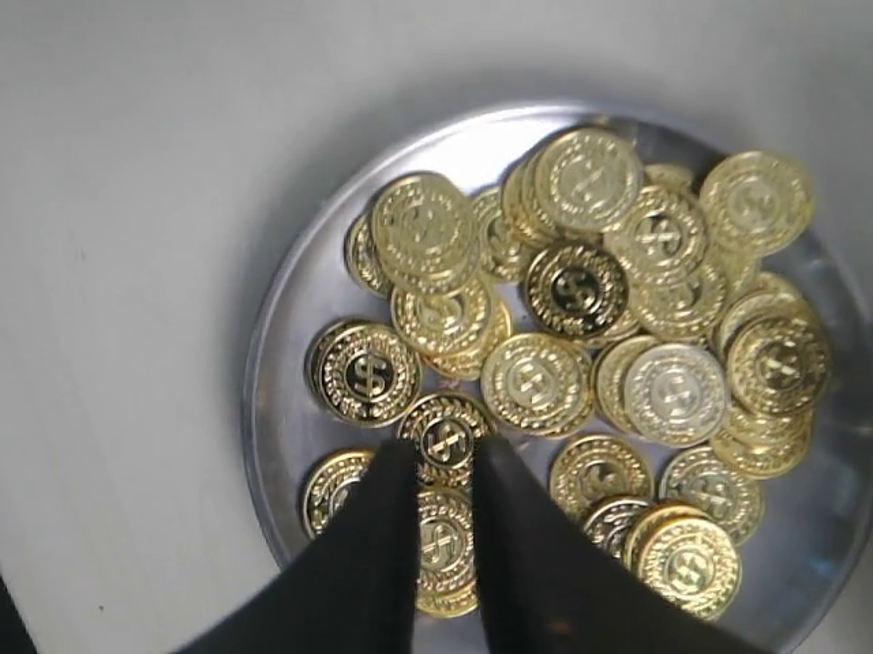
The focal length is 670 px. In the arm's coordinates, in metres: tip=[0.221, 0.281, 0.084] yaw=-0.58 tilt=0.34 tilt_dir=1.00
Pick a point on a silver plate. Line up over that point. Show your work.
Silver plate: pixel (801, 555)
Spot straight below the gripper: (433, 394)
Gap right in the image ≈ 0.119 m
Gap up in the image ≈ -0.046 m
Image right, in the arm's axes = (cos(yaw), sin(yaw)) = (cos(-0.58), sin(-0.58)) = (0.836, -0.548)
Image up, in the arm's axes = (-sin(yaw), cos(yaw)) = (0.548, 0.836)
Move = gap right × image right + gap up × image up = 0.119 × (0.836, -0.548) + (-0.046) × (0.548, 0.836) = (0.074, -0.104) m
New position = tip + move = (0.221, 0.281) + (0.074, -0.104) = (0.295, 0.177) m
Length of the move = √(0.074² + (-0.104)²) = 0.128 m
Lined up before moving (within 0.02 m)? 0.128 ≥ 0.02, so no
